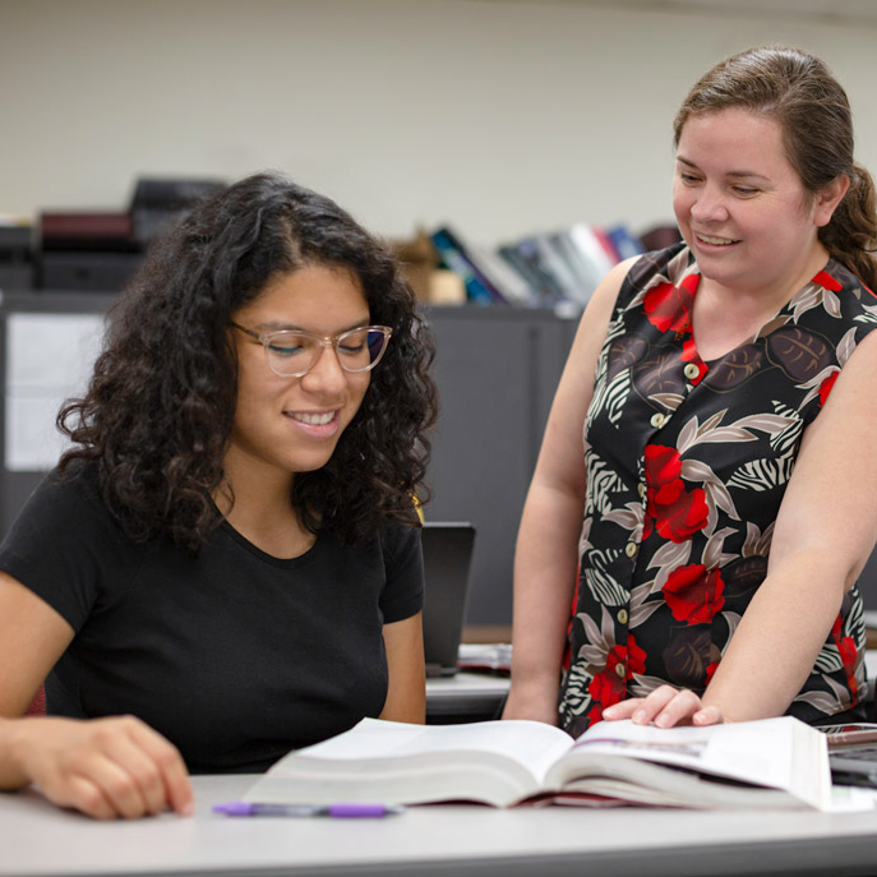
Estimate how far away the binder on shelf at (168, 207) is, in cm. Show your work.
Opposite edges: (140, 244), (224, 180)
Physical span across the line of sight ≈ 29.9 cm
Span in the image = sqrt((224 - 140)^2 + (244 - 180)^2) = 106 px
Focal length ≈ 1170 px
Distance from the camera = focal length * physical span / span in the image = 1170 * 29.9 / 106 = 330.0 cm
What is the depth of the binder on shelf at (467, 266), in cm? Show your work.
Opposite edges: (435, 229), (493, 304)
Physical span across the line of sight ≈ 29.0 cm
Span in the image = sqrt((493 - 435)^2 + (304 - 229)^2) = 95 px
Distance from the camera = focal length * physical span / span in the image = 1170 * 29.0 / 95 = 357.2 cm
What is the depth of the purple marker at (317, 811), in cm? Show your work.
Opposite edges: (212, 809), (399, 812)
Physical span across the line of sight ≈ 14.1 cm
Span in the image = sqrt((399 - 212)^2 + (812 - 809)^2) = 187 px
Distance from the camera = focal length * physical span / span in the image = 1170 * 14.1 / 187 = 88.2 cm
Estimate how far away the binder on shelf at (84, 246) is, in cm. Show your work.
Opposite edges: (39, 251), (143, 251)
Physical span across the line of sight ≈ 29.0 cm
Span in the image = 143 - 39 = 104 px
Distance from the camera = focal length * physical span / span in the image = 1170 * 29.0 / 104 = 326.2 cm
